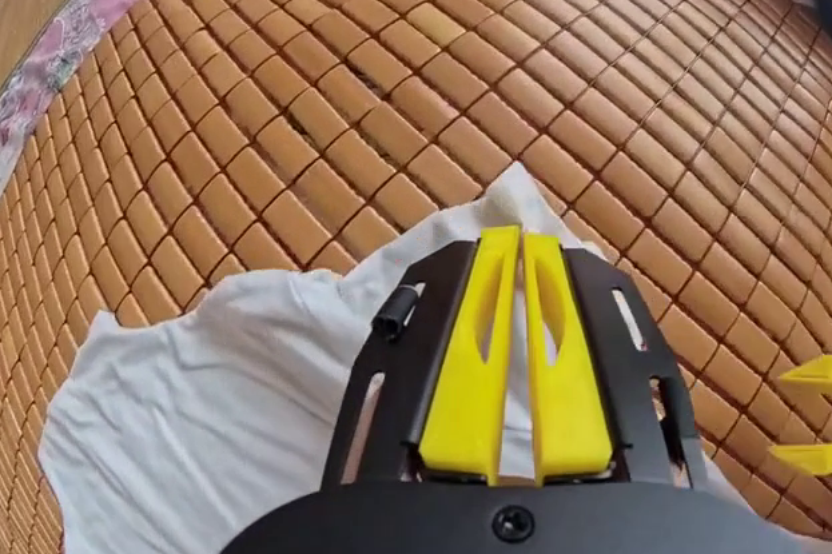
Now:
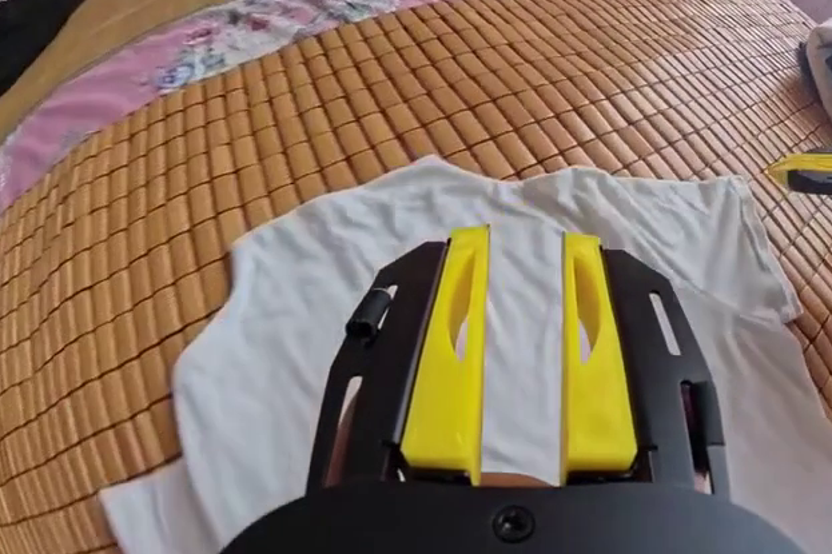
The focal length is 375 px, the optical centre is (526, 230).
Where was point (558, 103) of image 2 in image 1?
[263, 109]
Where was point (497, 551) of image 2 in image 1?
on the gripper
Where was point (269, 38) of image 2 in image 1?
[10, 154]
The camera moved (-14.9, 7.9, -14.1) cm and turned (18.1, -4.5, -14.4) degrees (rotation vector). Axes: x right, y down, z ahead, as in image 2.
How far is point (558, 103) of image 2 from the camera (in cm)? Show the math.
Same point in image 1: (263, 109)
Lens distortion: too large to triangulate
Estimated depth ≈ 34.4 cm
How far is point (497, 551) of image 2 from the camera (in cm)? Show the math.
Same point in image 1: it moves with the camera, so can't triangulate
Estimated depth ≈ 4.2 cm
